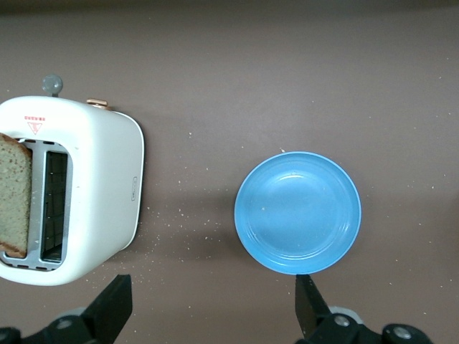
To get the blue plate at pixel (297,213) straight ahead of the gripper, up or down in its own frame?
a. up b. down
b
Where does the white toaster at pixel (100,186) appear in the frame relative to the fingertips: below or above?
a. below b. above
b
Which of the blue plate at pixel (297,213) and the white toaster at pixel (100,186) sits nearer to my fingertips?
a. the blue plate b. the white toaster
b
